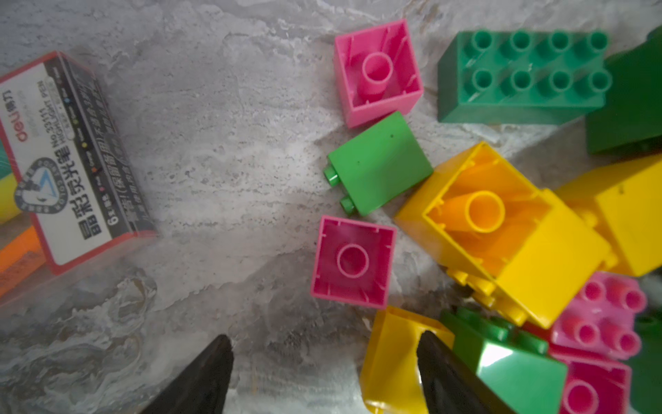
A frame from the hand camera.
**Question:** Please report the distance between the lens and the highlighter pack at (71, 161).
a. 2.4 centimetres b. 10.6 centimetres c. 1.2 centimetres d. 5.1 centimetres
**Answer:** b

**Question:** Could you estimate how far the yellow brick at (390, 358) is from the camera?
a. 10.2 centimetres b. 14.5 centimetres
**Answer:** a

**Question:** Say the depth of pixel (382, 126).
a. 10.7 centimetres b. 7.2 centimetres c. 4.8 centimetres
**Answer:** a

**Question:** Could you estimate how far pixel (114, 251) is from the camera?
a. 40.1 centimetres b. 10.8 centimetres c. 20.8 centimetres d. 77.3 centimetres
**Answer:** b

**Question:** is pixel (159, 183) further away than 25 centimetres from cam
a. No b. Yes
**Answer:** a

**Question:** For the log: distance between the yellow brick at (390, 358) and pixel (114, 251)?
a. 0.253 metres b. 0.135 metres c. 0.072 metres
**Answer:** b

